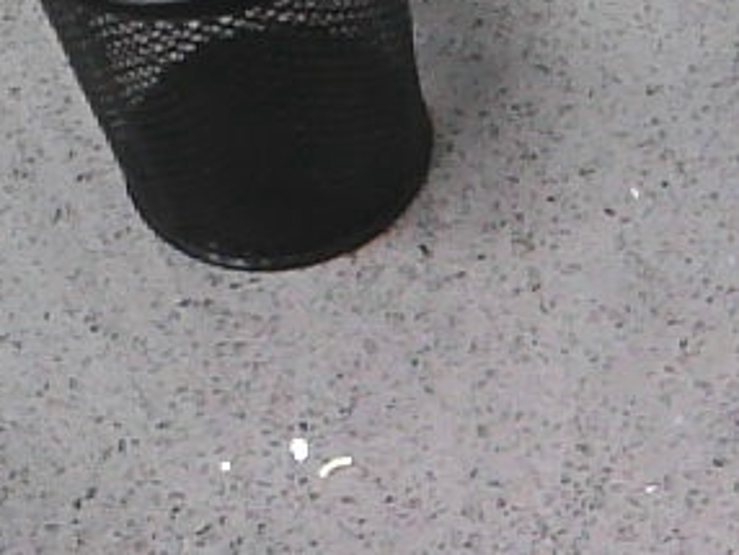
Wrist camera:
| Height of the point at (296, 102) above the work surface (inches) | 2.3 |
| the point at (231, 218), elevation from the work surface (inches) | 0.8 |
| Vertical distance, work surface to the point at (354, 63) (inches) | 2.3 |
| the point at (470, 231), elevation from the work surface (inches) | 0.0 |
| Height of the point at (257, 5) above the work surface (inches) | 3.6 |
